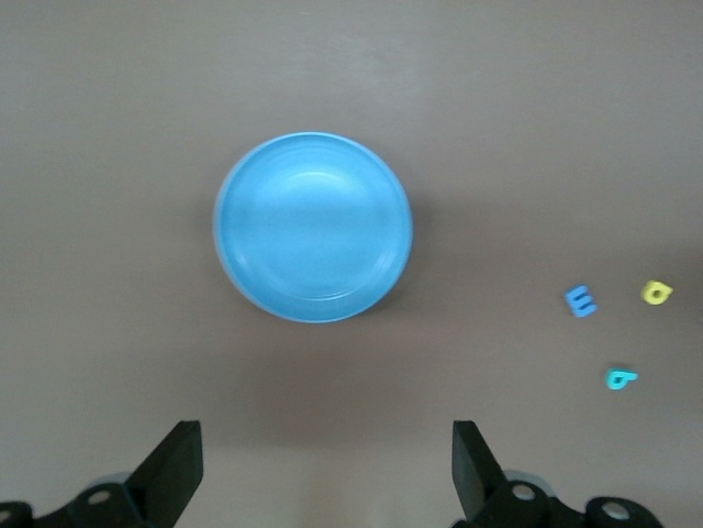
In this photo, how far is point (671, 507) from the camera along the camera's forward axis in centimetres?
58.2

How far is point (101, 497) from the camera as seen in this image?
0.102 meters

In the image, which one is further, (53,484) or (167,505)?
(53,484)

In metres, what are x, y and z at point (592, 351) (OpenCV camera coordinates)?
(0.285, 0.099, 0.507)

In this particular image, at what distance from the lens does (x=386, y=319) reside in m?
0.489

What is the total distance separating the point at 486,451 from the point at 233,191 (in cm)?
36.3

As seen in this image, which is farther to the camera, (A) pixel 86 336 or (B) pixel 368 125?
(A) pixel 86 336

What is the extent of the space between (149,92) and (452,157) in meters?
0.306

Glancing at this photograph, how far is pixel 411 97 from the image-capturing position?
16.42 inches

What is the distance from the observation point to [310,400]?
52.1 centimetres

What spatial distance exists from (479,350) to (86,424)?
0.493 meters

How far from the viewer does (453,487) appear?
56.5cm

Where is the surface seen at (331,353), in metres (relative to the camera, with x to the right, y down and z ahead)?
(-0.028, 0.100, 0.502)

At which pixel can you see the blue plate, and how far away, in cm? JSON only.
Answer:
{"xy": [313, 228], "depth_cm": 45.0}

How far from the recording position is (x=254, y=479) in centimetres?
55.6

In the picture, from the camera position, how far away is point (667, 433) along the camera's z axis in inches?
21.46

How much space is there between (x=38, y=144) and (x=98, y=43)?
0.119m

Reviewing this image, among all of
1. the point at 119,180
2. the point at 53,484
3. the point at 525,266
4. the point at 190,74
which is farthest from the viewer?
the point at 53,484
